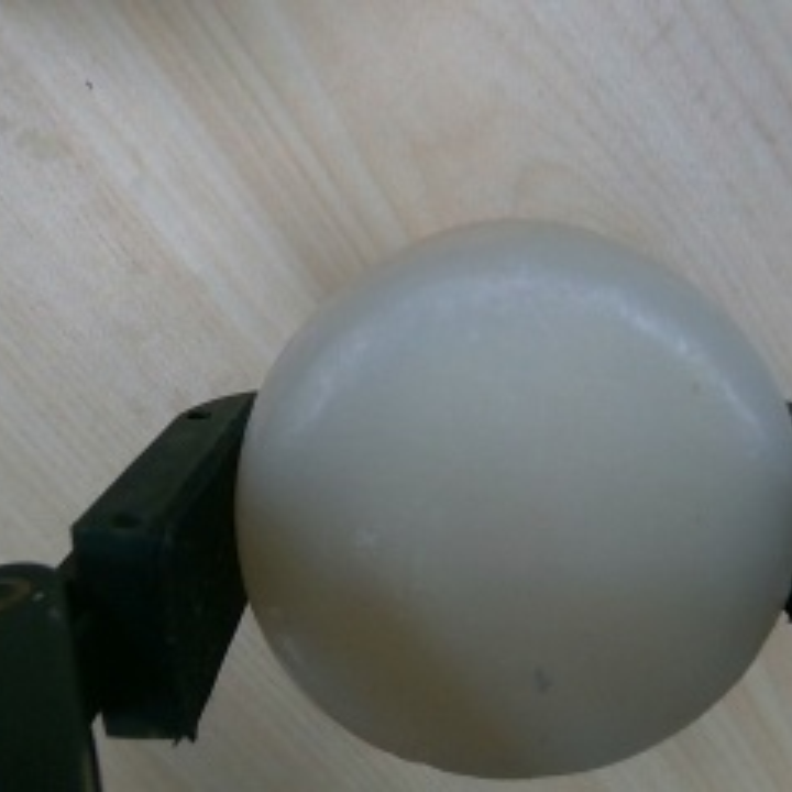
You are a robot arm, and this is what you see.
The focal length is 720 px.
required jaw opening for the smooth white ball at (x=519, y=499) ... 64 millimetres
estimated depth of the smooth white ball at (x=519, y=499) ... 74 millimetres
